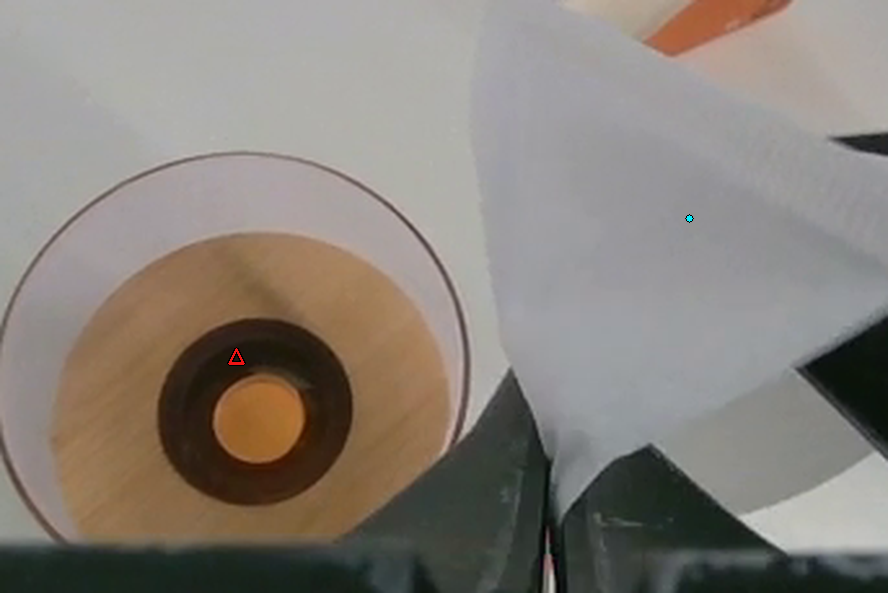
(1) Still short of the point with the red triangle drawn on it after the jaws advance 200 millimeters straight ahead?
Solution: No.
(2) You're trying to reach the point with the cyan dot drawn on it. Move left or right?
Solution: For the point with the cyan dot drawn on it, it's right.
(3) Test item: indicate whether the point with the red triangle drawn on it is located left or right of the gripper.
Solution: left
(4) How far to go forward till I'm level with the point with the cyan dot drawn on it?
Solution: About 8 millimeters.
